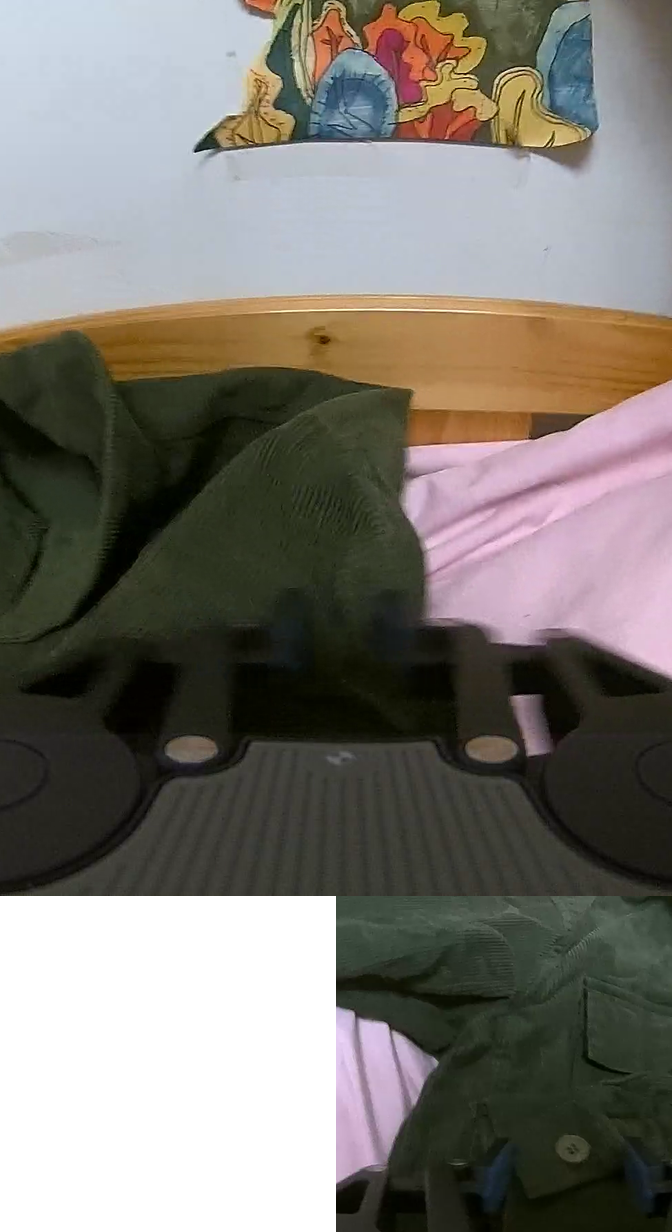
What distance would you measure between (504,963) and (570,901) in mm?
113

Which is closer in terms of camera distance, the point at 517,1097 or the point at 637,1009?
the point at 517,1097

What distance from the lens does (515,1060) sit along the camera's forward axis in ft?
0.70

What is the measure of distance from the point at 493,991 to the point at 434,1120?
85 millimetres

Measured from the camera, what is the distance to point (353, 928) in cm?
18.9

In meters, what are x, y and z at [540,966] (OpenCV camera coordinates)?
(0.023, -0.064, 0.239)

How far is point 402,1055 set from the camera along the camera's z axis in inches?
8.07

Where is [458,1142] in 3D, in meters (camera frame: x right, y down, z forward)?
(-0.023, 0.038, 0.181)

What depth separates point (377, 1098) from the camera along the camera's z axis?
18.7cm

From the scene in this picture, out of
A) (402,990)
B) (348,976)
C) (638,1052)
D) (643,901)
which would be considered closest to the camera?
(348,976)

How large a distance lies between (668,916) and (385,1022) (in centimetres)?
30.1

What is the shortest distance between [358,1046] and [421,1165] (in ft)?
0.23

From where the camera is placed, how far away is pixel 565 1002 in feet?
0.79

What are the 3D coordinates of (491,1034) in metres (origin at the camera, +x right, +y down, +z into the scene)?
(-0.007, -0.017, 0.216)

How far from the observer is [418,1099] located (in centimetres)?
19.7

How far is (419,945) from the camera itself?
0.20 metres

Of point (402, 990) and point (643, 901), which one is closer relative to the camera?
point (402, 990)

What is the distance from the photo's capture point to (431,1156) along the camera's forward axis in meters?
0.17

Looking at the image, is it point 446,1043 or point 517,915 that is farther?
point 517,915

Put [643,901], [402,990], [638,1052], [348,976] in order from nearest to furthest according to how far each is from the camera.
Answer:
[348,976] → [402,990] → [638,1052] → [643,901]

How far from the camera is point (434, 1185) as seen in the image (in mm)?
90

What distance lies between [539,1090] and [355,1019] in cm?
11.0

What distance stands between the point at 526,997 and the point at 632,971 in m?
0.10
